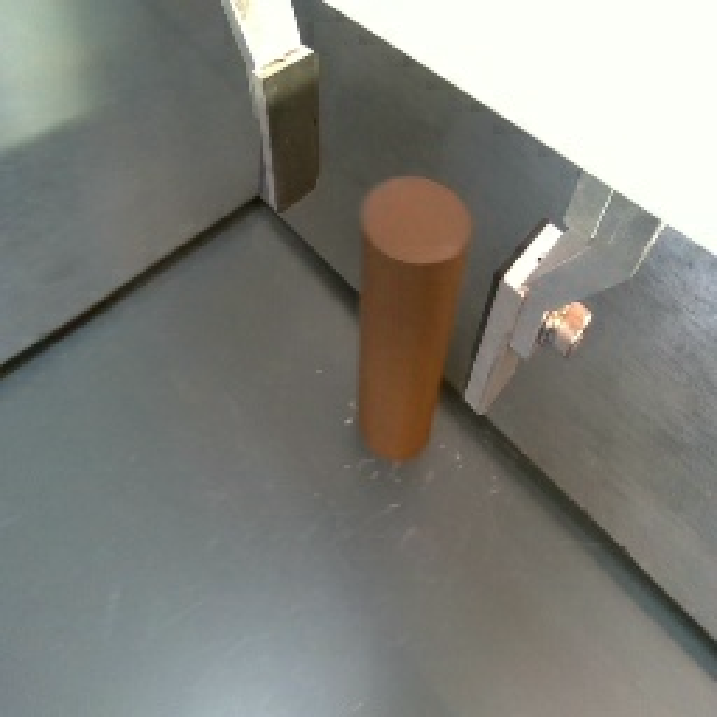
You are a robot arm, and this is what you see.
Does the spot at (471, 429) sit beyond the 10 cm mark from the camera? Yes or no? Yes
Work out whether the spot at (373, 236) or the spot at (158, 651) is the more distant one. The spot at (158, 651).
I need the actual distance from the spot at (373, 236) to the spot at (471, 429), not the on-screen one. I need it in cm. No need to be exact. 12 cm or so.
What is the depth value of the spot at (163, 410)? I need it in cm. No need to be exact. I'd estimate 24 cm.
